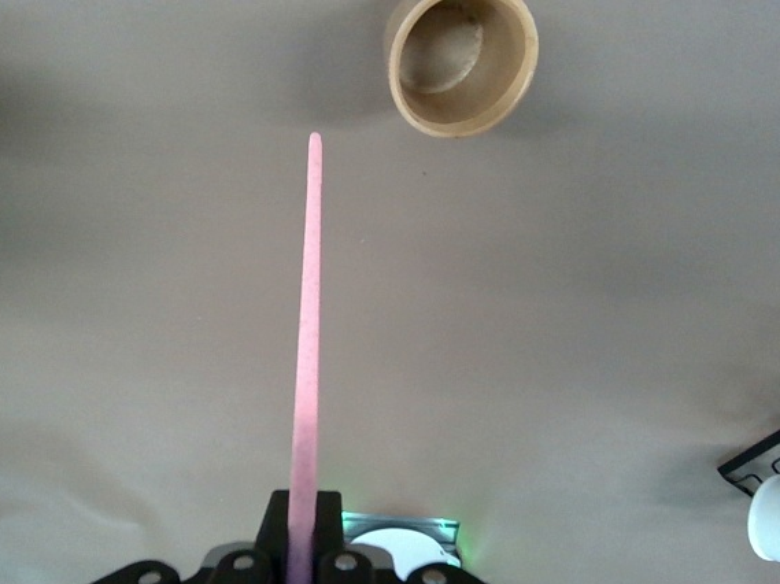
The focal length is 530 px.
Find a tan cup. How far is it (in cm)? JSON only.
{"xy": [461, 55], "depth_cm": 39.8}
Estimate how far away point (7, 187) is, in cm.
47.1
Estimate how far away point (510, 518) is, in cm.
70.0
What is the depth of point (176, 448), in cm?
64.6
